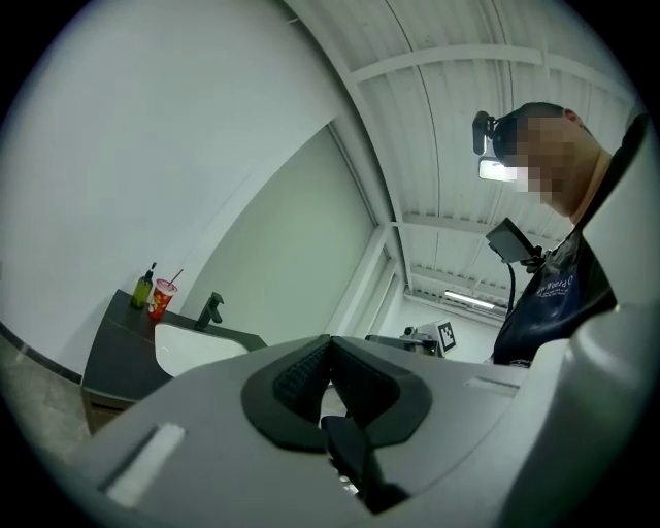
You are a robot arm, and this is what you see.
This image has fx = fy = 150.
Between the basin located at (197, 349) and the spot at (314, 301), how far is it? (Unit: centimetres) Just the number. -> 116.5
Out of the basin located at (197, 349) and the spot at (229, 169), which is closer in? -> basin located at (197, 349)
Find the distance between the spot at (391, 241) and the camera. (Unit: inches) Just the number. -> 100.7
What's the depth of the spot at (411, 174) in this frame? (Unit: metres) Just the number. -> 1.572
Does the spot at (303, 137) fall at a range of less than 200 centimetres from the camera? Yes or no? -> Yes.
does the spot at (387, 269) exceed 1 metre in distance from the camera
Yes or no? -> Yes.
